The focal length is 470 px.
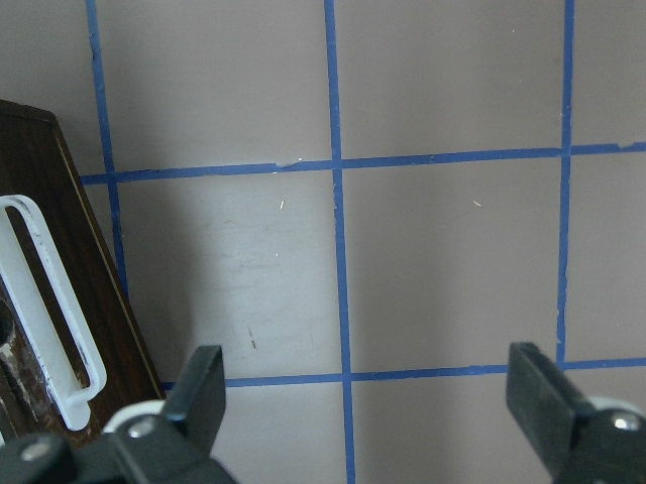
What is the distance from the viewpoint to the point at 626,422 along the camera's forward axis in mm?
98

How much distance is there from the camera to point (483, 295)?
51.3 centimetres

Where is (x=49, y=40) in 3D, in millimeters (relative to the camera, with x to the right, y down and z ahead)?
(-283, -201, 473)

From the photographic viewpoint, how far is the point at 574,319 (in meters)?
0.517

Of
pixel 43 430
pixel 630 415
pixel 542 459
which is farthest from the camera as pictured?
pixel 43 430

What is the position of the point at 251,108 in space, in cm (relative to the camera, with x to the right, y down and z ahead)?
(-8.1, -13.5, 48.3)

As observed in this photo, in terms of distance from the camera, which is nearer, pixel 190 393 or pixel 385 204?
pixel 190 393

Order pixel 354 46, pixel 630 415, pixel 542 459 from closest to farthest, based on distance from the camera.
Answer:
pixel 630 415 < pixel 542 459 < pixel 354 46

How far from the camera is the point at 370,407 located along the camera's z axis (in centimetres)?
53.5

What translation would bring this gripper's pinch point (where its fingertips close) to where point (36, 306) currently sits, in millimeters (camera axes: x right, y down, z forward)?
(-228, 10, 187)

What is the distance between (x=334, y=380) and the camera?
1.738 ft

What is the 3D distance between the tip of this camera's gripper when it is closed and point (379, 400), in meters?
0.403

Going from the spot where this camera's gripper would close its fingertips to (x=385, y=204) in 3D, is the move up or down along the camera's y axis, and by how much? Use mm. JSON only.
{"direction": "up", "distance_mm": 77}

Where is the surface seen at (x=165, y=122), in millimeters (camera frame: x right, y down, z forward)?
(-171, -122, 486)

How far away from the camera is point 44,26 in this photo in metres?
0.471

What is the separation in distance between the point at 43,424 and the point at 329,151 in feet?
1.111

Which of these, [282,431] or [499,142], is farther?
[282,431]

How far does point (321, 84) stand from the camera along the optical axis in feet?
1.569

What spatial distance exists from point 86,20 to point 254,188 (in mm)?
234

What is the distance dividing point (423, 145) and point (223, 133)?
20.6cm

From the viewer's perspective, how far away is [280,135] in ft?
1.598

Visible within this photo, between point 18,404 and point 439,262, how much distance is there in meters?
0.389

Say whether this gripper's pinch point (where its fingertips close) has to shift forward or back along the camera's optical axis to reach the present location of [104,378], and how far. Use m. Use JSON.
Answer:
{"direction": "forward", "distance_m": 0.203}

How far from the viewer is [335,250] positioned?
0.506 metres

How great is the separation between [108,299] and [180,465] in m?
0.440

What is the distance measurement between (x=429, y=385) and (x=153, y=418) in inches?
18.34

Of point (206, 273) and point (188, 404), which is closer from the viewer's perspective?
point (188, 404)
